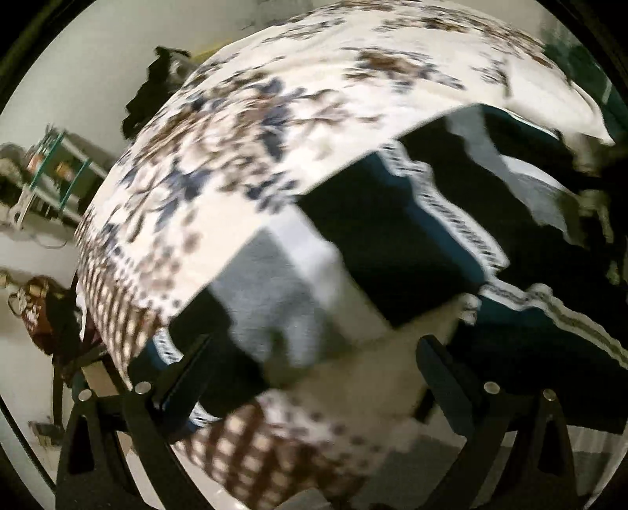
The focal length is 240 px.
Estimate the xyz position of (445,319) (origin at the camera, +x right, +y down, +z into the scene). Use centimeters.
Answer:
(9.6, 3.9, 15.5)

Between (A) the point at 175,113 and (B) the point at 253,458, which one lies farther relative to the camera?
(A) the point at 175,113

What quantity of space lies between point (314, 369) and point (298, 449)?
0.228 ft

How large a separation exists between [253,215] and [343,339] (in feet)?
0.45

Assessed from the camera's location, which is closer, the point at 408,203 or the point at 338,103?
the point at 408,203

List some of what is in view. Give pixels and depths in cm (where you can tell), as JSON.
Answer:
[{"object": "brown bag", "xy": [35, 310]}, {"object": "shelf", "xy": [59, 173]}, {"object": "dark garment", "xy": [385, 220], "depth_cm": 18.6}, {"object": "bedsheet", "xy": [243, 130], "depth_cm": 27.3}]

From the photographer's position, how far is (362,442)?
0.455 ft

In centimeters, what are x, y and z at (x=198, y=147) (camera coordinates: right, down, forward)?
(-16.6, -16.9, 28.5)

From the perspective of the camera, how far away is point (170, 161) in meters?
0.29

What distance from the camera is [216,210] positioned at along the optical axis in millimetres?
232

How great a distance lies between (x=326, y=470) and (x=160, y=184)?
38.7cm

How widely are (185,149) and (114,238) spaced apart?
177 mm

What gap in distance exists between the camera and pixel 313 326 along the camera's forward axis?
168 mm

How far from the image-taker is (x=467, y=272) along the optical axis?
0.16 m

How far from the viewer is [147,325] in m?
0.21

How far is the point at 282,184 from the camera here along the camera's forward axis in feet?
0.74

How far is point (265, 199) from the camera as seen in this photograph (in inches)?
8.78

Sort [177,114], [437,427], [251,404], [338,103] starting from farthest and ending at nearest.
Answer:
[177,114]
[338,103]
[251,404]
[437,427]
